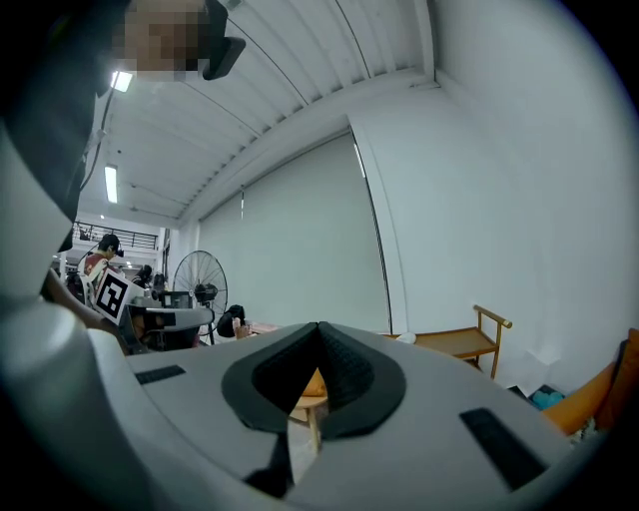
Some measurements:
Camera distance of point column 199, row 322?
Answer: ~18.6 centimeters.
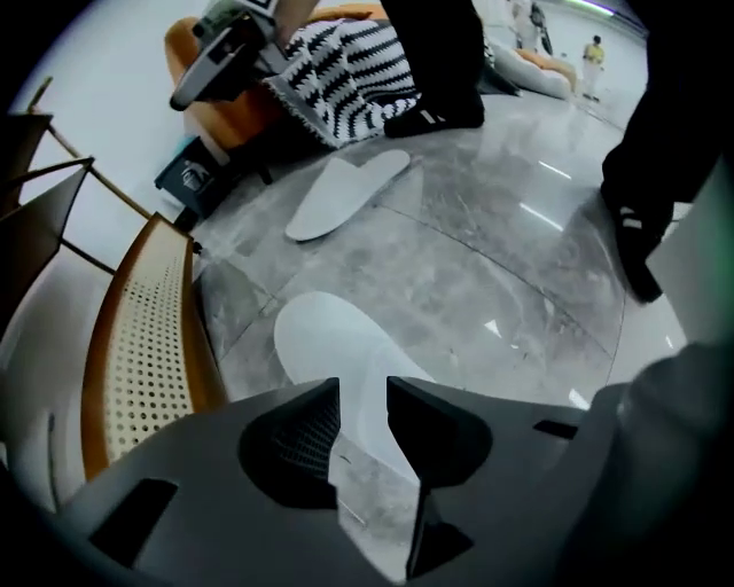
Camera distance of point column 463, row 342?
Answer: ~15.0 centimeters.
